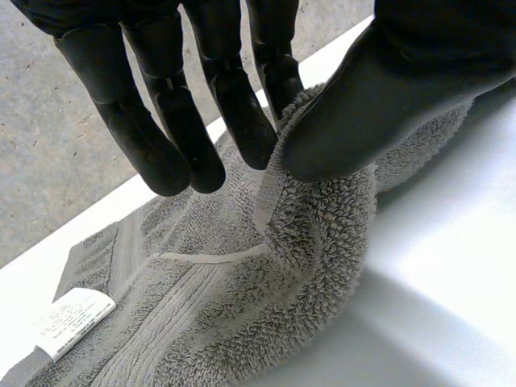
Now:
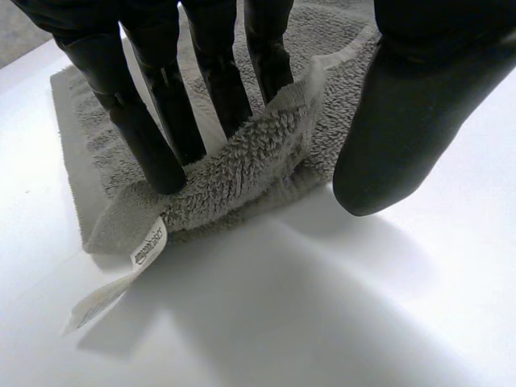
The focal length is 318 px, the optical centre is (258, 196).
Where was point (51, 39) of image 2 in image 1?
[96, 201]
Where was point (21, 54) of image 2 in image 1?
[72, 217]
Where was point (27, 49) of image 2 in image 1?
[77, 212]
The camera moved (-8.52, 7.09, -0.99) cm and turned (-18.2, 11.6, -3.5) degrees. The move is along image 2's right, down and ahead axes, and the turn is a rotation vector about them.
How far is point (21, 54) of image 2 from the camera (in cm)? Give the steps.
In image 1: (72, 217)
Lens distortion: small
Corrected for the turn = (72, 217) rotated by (18.2, -11.6, 3.5) degrees = (-36, 92)
Shift in x = -36 - 21 = -57 px
Pixels from centre = -36 - 258 = -294 px
Depth = (focal length · move right - pixels from centre · move ahead) / shift = (318 · (-8.52) - (-294) · (-0.99)) / (-57) = (-2709.36 - 291.06) / (-57) = -3000.42 / (-57) = 52.6 cm
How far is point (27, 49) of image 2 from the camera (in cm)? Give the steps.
In image 1: (77, 212)
Lens distortion: small
Corrected for the turn = (77, 212) rotated by (18.2, -11.6, 3.5) degrees = (-30, 87)
Shift in x = -30 - 27 = -57 px
Pixels from centre = -30 - 258 = -288 px
Depth = (focal length · move right - pixels from centre · move ahead) / shift = (318 · (-8.52) - (-288) · (-0.99)) / (-57) = (-2709.36 - 285.12) / (-57) = -2994.48 / (-57) = 52.5 cm
